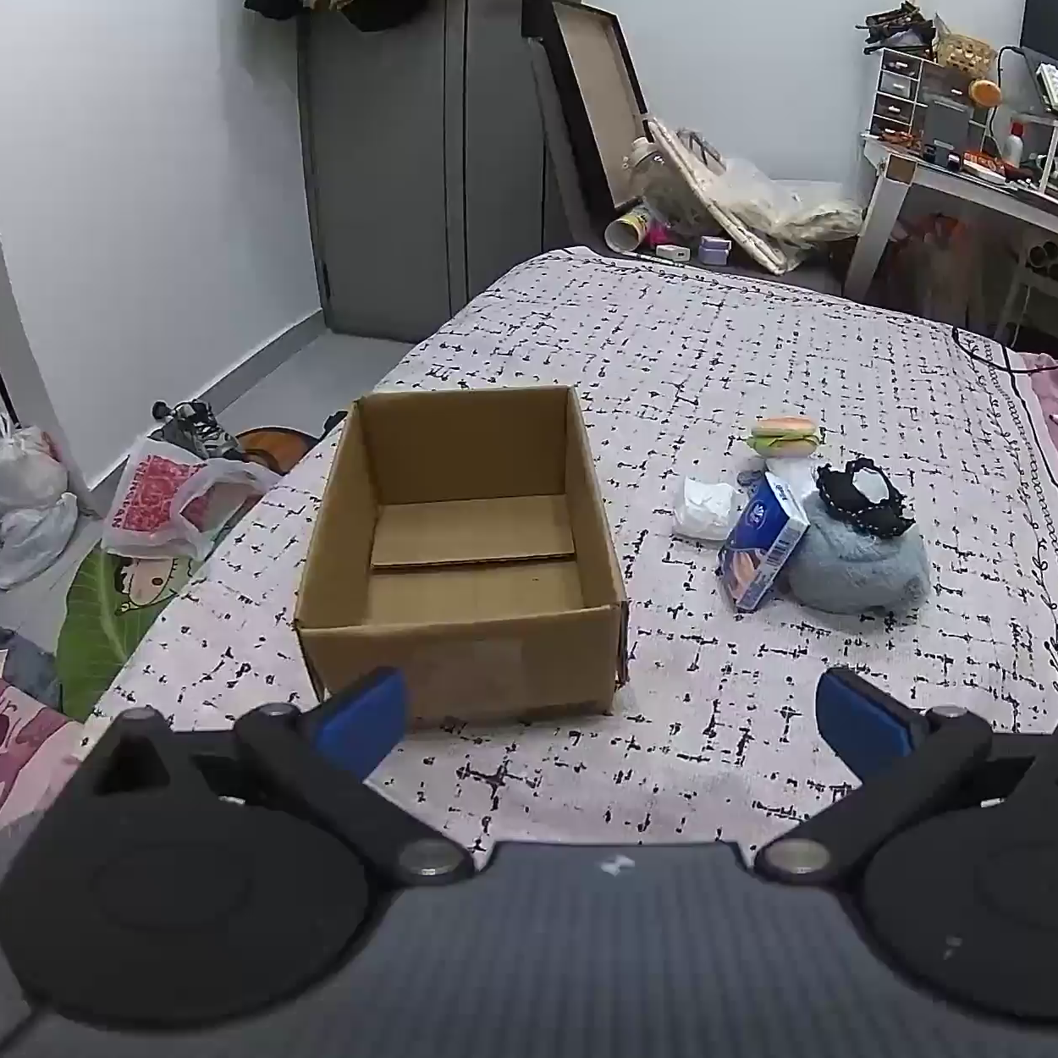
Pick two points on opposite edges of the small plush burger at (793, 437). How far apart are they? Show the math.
Real span ≈ 5.5 cm
Endpoints: (748, 437), (820, 437)
Span in the image = 820 - 748 = 72 px
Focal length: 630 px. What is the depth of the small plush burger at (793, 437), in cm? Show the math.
Distance from the camera = focal length * real span / span in the image = 630 * 5.5 / 72 = 48.1 cm
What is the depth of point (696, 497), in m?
0.438
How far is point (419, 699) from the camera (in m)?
0.294
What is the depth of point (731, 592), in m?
0.392
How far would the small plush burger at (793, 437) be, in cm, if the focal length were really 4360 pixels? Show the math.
Distance from the camera = focal length * real span / span in the image = 4360 * 5.5 / 72 = 333.1 cm
